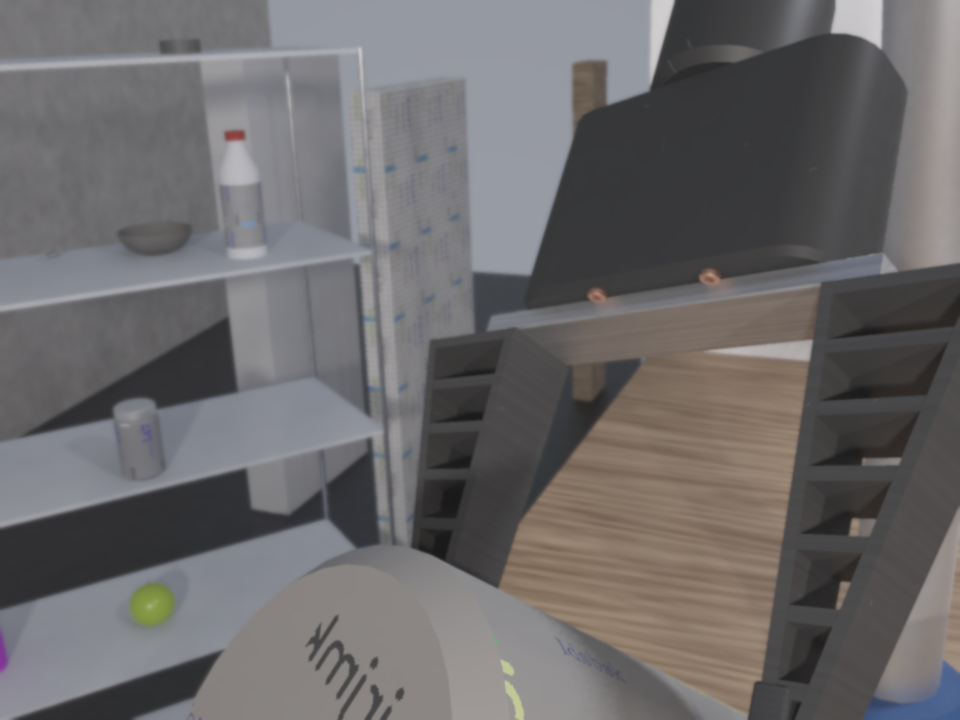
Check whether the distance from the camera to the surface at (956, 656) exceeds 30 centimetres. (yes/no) Yes.
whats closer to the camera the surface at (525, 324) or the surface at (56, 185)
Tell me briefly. The surface at (525, 324), it seems.
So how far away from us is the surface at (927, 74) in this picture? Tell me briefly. Looks like 36.6 centimetres.
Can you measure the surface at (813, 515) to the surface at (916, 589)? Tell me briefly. About 2.3 centimetres.
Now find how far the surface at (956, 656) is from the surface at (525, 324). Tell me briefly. Roughly 42.3 centimetres.
